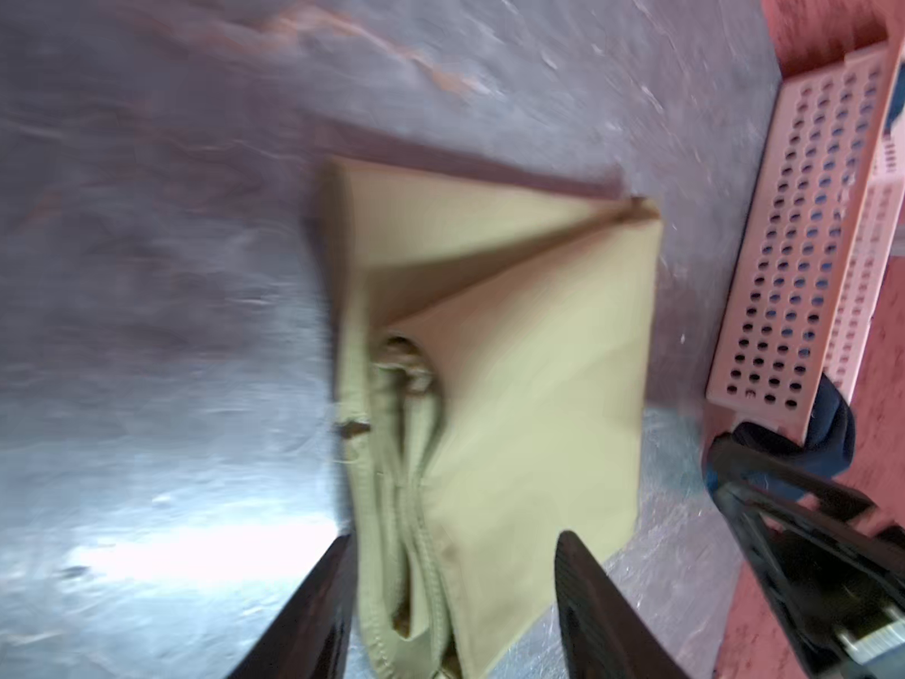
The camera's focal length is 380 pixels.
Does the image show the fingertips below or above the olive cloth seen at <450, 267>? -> Below
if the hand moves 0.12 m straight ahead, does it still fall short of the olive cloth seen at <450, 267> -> Nope
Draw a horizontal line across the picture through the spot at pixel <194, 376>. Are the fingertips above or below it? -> Below
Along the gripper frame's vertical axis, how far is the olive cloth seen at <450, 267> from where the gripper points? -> Up: 0.042 m
